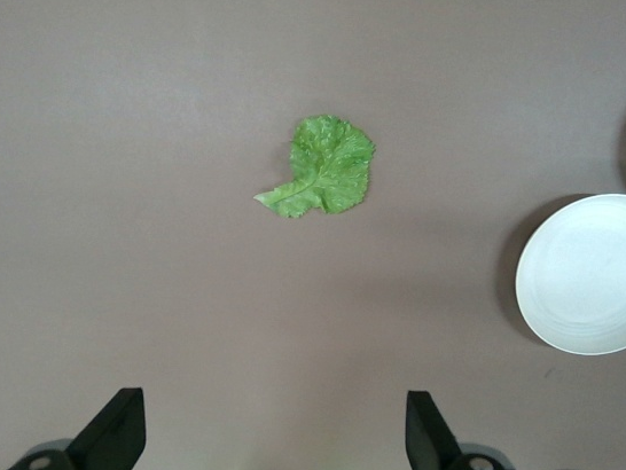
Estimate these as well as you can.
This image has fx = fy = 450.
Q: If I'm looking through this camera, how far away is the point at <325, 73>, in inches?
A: 23.1 in
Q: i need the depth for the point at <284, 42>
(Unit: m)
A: 0.581 m
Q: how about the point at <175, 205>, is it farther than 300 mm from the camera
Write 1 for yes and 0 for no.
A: 1
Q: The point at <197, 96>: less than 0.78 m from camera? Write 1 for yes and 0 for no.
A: 1
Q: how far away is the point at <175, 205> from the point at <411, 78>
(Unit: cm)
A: 36.1 cm
